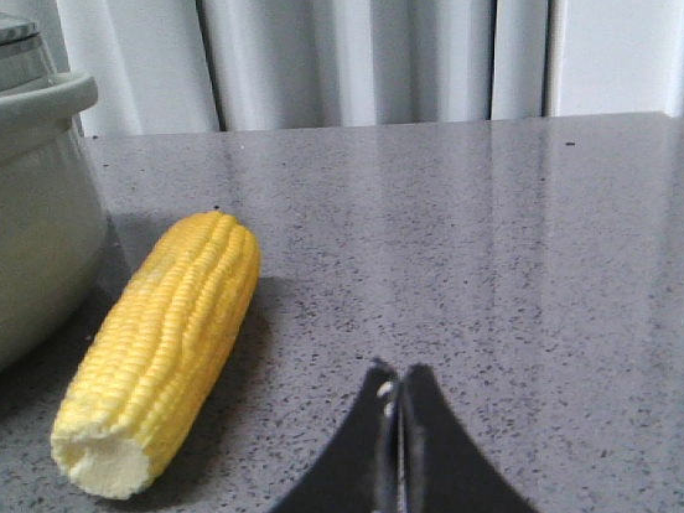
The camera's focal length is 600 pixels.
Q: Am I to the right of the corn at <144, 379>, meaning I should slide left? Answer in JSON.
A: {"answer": true}
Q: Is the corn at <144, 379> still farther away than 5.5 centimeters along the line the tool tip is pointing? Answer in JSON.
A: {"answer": true}
